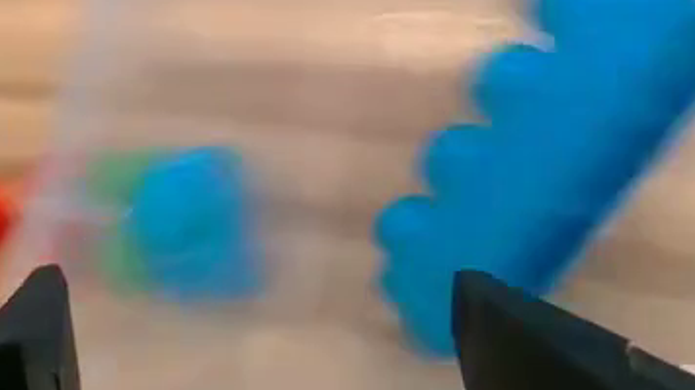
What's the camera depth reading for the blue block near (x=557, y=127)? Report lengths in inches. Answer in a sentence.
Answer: Seen from the camera, the blue block near (x=557, y=127) lies at a depth of 7.8 in.
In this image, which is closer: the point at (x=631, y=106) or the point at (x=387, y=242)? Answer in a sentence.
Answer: Of the point at (x=631, y=106) and the point at (x=387, y=242), the shallower in depth is the point at (x=631, y=106).
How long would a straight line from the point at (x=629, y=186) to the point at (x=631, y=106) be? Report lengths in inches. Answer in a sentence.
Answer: Measured point to point, the point at (x=629, y=186) and the point at (x=631, y=106) are 1.0 in apart.
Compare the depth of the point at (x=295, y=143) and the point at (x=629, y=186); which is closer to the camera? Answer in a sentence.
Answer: Between the point at (x=295, y=143) and the point at (x=629, y=186), the one that comes first in depth is the point at (x=629, y=186).
